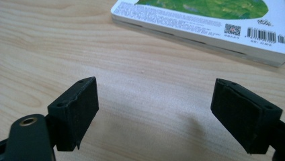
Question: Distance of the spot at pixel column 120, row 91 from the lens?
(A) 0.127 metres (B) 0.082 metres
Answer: (A)

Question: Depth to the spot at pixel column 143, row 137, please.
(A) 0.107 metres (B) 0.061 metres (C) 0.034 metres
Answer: (A)

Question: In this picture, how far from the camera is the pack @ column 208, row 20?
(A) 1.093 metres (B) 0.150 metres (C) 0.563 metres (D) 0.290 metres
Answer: (B)

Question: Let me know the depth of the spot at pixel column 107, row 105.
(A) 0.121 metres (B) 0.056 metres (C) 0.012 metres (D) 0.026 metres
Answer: (A)

